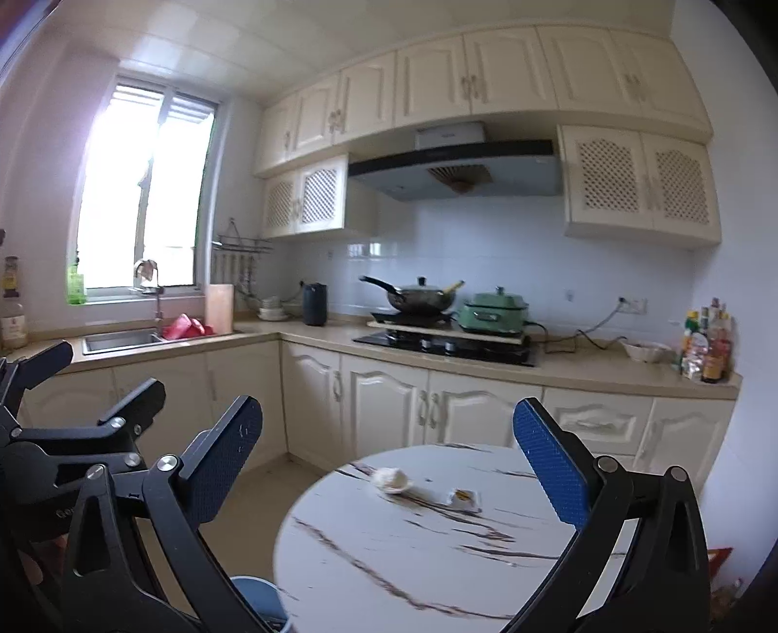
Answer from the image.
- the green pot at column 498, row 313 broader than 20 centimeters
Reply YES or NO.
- NO.
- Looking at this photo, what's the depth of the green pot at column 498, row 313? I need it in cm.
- 101.2 centimeters.
